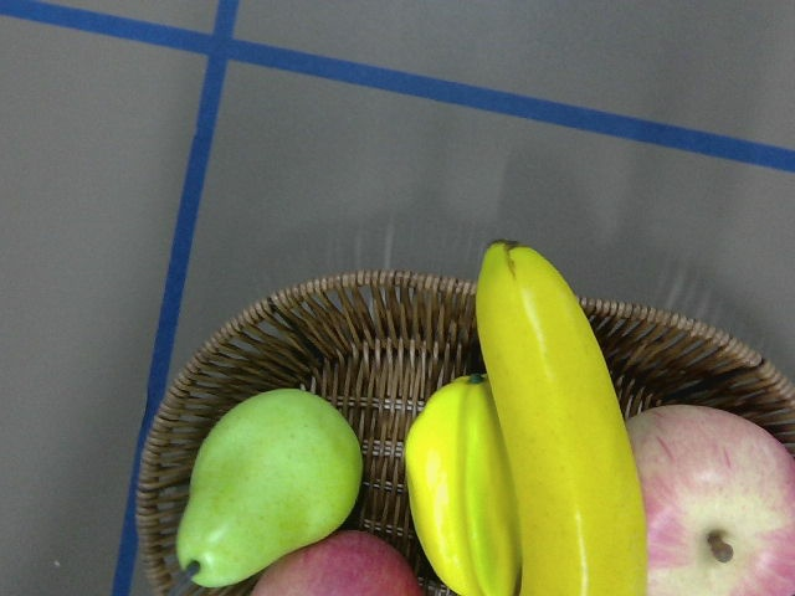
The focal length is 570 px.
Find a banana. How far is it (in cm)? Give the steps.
Position in the image: (562, 422)
Opposite edges: (502, 428), (619, 410)
Span in the image = √((619 − 502)² + (428 − 410)²) = 118 px
Real span ≈ 4.0 cm
Distance from the camera = focal length × real span / span in the image = 570 × 4.0 / 118 = 19.3 cm
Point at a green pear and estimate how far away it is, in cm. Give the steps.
Position in the image: (277, 468)
Opposite edges: (181, 523), (353, 432)
Span in the image = √((353 − 181)² + (523 − 432)²) = 195 px
Real span ≈ 7.6 cm
Distance from the camera = focal length × real span / span in the image = 570 × 7.6 / 195 = 22.2 cm
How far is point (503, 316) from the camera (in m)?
0.205
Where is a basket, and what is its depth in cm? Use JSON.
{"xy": [370, 340], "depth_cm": 27.6}
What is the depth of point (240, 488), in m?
0.217
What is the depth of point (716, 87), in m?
0.264
